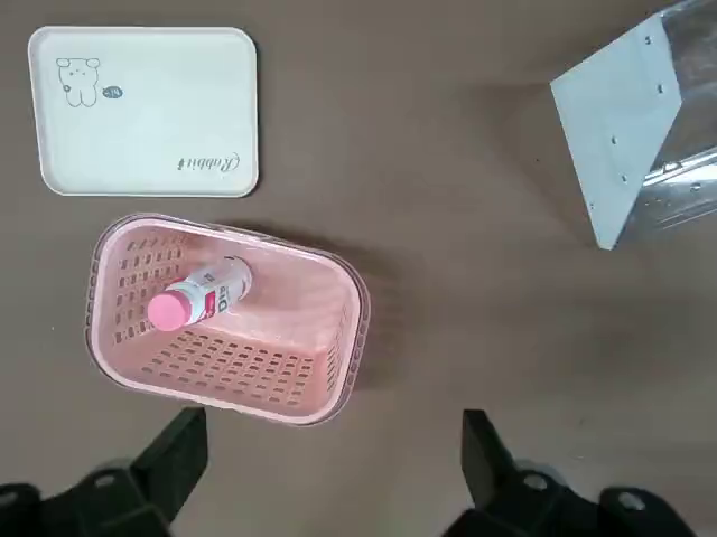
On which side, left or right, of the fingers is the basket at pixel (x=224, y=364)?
left

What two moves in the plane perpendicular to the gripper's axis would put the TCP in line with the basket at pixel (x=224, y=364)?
left 17.5 cm; down 11.7 cm

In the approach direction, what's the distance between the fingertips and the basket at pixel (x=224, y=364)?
39.4 cm

